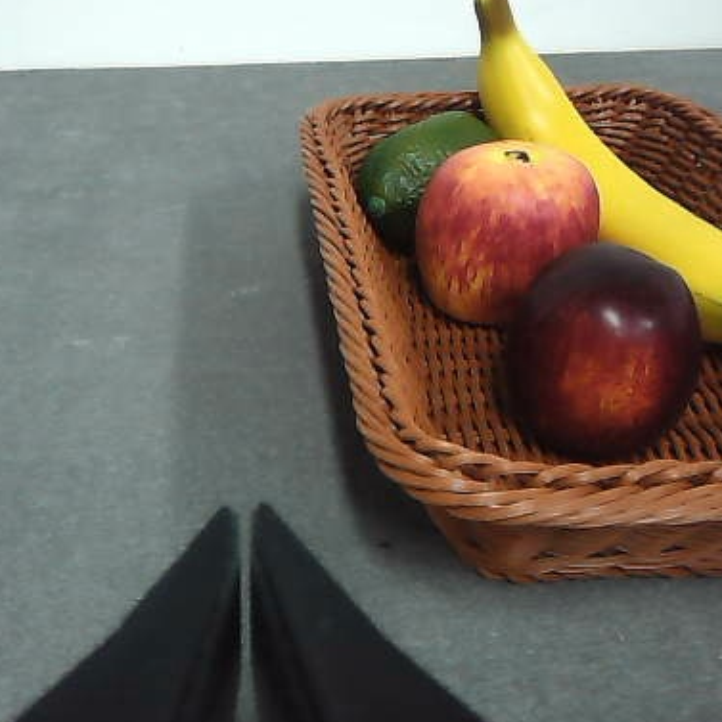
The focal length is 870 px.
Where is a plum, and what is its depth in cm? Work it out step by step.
Pixel: (602, 347)
Opposite edges: (553, 451), (650, 258)
Size in the image = √((650 − 553)² + (451 − 258)²) = 216 px
Physical size ≈ 7.0 cm
Distance = focal length × physical size / size in the image = 870 × 7.0 / 216 = 28.2 cm
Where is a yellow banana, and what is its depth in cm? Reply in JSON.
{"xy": [613, 188], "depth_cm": 36.7}
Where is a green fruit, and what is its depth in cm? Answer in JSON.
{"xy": [414, 169], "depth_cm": 38.6}
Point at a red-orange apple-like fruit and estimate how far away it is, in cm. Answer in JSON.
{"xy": [504, 226], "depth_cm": 32.3}
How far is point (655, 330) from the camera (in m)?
0.264
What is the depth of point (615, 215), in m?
0.358
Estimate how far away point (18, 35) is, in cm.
69.2
